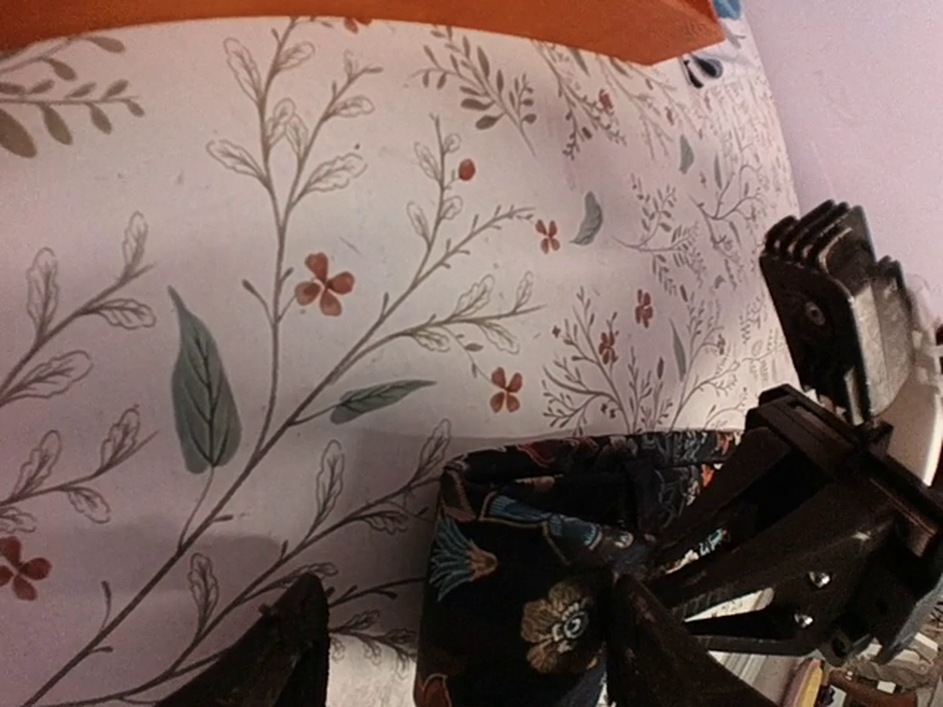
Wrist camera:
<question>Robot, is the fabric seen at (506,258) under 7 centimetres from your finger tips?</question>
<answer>No</answer>
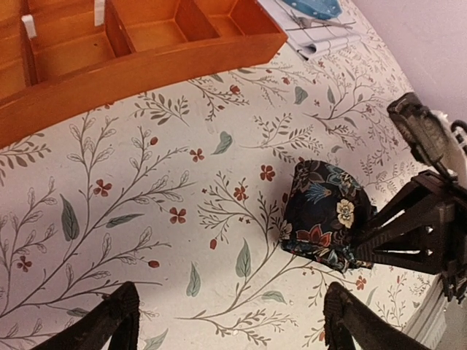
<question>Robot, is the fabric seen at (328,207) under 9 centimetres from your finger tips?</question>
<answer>No</answer>
